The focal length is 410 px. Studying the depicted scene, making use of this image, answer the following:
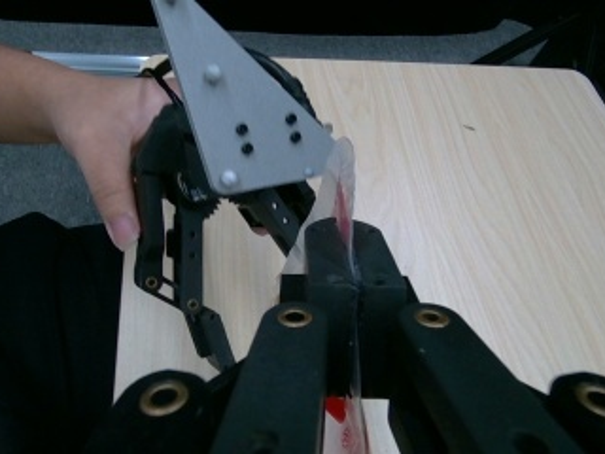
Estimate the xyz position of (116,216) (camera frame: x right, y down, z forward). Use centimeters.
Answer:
(-8.7, -0.5, 19.2)

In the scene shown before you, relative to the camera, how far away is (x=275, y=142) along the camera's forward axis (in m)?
0.155

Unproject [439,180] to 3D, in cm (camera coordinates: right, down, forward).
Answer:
(14.8, -5.0, 44.2)

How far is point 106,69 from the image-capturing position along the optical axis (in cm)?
120.7

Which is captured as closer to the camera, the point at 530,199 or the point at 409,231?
the point at 409,231

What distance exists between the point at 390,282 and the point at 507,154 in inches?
18.21

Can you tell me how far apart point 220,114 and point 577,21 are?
1503 millimetres

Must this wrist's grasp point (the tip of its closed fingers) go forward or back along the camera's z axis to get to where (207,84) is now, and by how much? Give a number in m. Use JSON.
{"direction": "forward", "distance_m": 0.026}

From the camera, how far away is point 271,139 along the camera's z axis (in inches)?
6.06

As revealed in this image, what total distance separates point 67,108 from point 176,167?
0.085 meters

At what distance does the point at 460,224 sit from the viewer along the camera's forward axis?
42.0 centimetres

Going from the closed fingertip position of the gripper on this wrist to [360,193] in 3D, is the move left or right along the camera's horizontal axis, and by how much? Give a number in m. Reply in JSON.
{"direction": "right", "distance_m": 0.050}

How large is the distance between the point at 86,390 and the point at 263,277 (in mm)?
197

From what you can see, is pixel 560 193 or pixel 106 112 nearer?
pixel 106 112

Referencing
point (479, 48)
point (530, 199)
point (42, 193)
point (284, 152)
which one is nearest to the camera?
point (284, 152)

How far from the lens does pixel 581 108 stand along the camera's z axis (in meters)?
0.532

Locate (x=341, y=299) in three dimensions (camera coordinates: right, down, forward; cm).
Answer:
(0.8, 1.4, 8.1)

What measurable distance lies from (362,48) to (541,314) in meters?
1.253

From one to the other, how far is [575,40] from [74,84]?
154.2cm

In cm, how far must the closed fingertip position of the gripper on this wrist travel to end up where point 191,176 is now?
10.1

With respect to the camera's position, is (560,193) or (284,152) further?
(560,193)

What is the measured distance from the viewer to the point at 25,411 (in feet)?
1.103

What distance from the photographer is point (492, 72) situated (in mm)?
541

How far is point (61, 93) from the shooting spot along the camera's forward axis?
0.226 meters

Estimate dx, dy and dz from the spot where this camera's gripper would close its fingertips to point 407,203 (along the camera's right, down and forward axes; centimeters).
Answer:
(9.9, -3.1, 31.0)

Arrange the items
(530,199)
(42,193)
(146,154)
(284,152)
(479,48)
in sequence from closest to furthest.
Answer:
(284,152), (146,154), (530,199), (42,193), (479,48)

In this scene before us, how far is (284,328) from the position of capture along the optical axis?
0.070 meters
